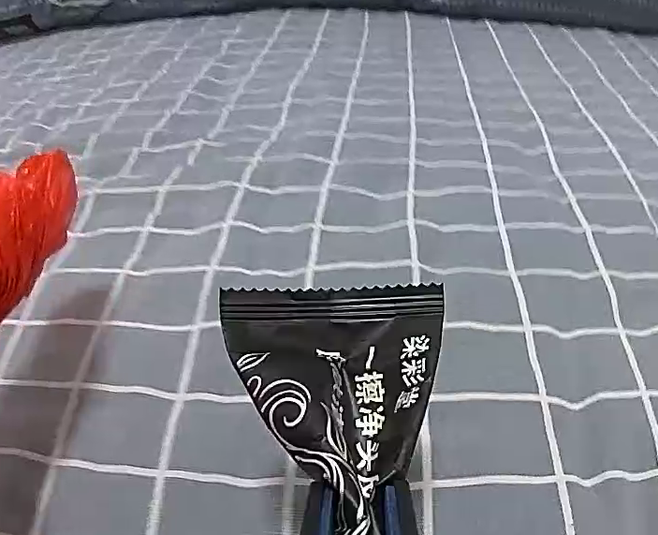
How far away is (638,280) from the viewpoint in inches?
10.45

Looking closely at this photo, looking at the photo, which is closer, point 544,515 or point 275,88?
point 544,515

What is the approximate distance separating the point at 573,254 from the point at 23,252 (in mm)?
251

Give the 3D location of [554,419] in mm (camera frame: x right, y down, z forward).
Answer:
(87, 57, 205)

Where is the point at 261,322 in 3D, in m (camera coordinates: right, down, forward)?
(-0.017, 0.014, 0.143)

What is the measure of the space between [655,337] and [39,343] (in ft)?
0.95

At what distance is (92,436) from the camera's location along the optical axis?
21.0 centimetres

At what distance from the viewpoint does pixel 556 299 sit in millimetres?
255

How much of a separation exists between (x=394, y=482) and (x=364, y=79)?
0.44 meters

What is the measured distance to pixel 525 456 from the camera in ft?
0.63

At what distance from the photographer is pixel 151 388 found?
22.7cm

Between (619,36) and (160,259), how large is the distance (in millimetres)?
652

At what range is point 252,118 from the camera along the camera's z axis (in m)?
0.43

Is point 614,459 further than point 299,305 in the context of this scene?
Yes

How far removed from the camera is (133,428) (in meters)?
0.21

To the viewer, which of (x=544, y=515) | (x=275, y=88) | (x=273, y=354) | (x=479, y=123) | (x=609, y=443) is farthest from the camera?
(x=275, y=88)

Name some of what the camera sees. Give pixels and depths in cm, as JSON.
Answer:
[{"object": "black sachet", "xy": [339, 368], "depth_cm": 13.3}]

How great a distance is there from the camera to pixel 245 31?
63.3 centimetres
